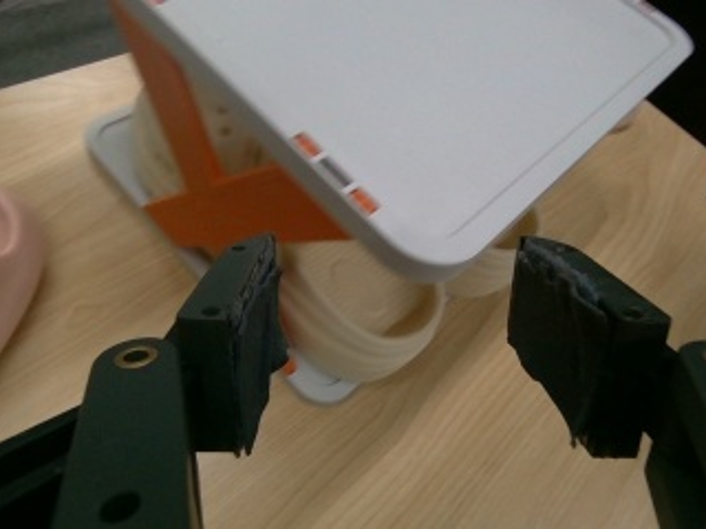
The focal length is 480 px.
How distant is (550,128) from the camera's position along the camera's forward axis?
0.633ft

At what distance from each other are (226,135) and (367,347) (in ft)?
0.411

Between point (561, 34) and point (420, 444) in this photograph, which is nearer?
point (561, 34)

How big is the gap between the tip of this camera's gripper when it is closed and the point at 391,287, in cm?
17.6

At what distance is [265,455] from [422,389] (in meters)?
0.105

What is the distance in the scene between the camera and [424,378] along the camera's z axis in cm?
31.0

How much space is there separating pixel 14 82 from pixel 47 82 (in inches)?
40.27

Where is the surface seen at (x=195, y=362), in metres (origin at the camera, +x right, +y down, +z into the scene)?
(-0.024, 0.015, 0.073)

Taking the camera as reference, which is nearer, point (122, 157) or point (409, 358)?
point (409, 358)

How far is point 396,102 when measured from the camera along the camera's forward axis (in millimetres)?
178

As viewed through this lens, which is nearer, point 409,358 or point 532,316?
point 532,316

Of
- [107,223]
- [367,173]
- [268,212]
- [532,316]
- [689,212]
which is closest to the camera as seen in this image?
[532,316]

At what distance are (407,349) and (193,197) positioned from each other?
0.441 feet

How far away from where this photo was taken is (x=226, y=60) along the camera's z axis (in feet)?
0.537

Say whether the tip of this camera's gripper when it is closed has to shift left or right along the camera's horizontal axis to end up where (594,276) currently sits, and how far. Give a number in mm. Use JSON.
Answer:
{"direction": "right", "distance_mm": 32}

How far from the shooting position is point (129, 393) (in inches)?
2.40

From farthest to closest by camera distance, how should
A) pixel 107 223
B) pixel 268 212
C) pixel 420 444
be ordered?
pixel 107 223 → pixel 420 444 → pixel 268 212

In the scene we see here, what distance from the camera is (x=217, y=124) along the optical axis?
190mm

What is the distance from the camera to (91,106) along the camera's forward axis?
13.87 inches

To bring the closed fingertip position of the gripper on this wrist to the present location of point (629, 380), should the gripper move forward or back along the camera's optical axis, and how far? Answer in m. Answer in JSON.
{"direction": "back", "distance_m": 0.039}

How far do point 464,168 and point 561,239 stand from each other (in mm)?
273

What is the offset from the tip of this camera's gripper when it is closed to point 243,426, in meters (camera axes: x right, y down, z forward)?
(-0.027, 0.024, -0.034)

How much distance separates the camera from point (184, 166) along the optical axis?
0.728 feet

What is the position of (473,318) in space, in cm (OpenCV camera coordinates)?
(8.6, 3.9, 34.3)

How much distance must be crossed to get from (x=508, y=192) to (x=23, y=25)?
1533mm

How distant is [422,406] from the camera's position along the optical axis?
0.300 metres

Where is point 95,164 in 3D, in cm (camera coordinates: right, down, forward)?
(-17.8, -7.0, 32.9)
